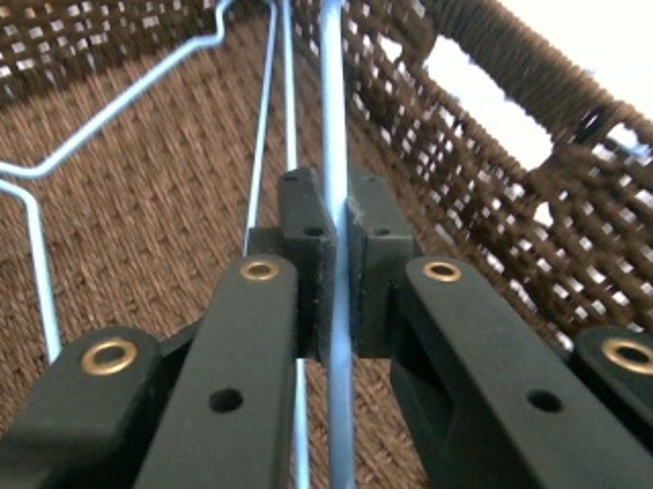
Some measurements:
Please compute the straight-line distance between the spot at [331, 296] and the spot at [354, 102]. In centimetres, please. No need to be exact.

About 22 cm.

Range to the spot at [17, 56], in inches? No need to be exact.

Maybe 9 in.

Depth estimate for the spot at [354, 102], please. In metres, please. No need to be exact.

I'd say 0.28 m.

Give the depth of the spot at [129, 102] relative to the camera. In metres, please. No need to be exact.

It's 0.26 m away.

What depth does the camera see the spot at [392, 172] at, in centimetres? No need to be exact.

It's about 27 cm away.

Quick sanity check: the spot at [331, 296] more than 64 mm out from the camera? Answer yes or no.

Yes.

